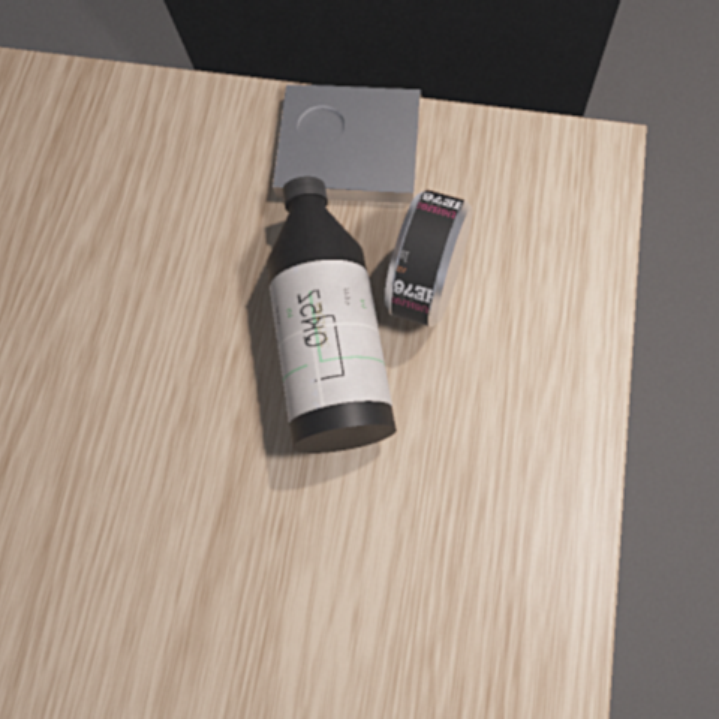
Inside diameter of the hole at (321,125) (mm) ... 35
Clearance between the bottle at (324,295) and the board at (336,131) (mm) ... 10
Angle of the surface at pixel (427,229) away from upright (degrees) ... 88
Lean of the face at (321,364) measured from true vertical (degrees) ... 82
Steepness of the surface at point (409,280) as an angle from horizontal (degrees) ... 47
